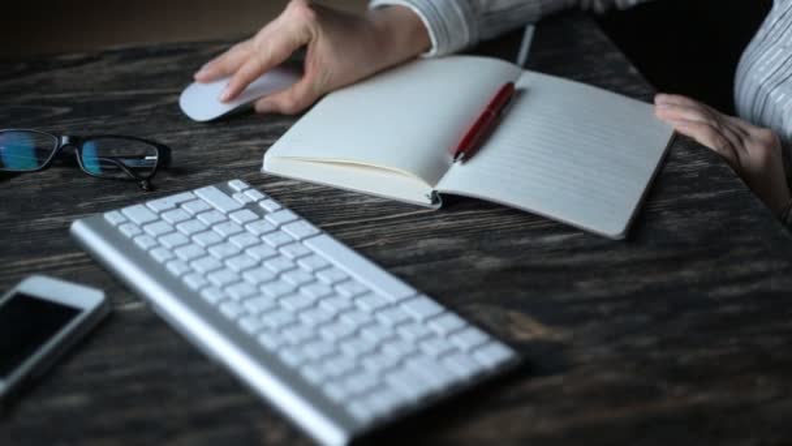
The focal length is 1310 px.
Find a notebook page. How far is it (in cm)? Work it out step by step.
Position in the image: (397, 116)
Edges: (265, 161), (517, 77)
Size in pixels = sqrt((517 - 265)**2 + (161 - 77)**2) = 266 px
Physical size ~ 21.7 cm
Distance = focal length * physical size / size in pixels = 1310 * 21.7 / 266 = 106.9 cm
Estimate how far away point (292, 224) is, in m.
0.922
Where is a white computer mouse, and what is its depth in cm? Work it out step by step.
Position in the image: (211, 91)
Edges: (181, 108), (300, 74)
Size in pixels = sqrt((300 - 181)**2 + (108 - 74)**2) = 124 px
Physical size ~ 10.6 cm
Distance = focal length * physical size / size in pixels = 1310 * 10.6 / 124 = 112.0 cm
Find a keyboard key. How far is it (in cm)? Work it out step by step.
Position in the image: (360, 267)
Edges: (308, 239), (408, 296)
Size in pixels = sqrt((408 - 308)**2 + (296 - 239)**2) = 115 px
Physical size ~ 7.7 cm
Distance = focal length * physical size / size in pixels = 1310 * 7.7 / 115 = 87.7 cm
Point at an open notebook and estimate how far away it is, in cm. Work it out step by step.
Position in the image: (509, 166)
Edges: (291, 131), (662, 154)
Size in pixels = sqrt((662 - 291)**2 + (154 - 131)**2) = 372 px
Physical size ~ 29.2 cm
Distance = focal length * physical size / size in pixels = 1310 * 29.2 / 372 = 102.8 cm
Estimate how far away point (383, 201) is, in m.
0.993
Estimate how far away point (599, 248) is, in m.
0.930
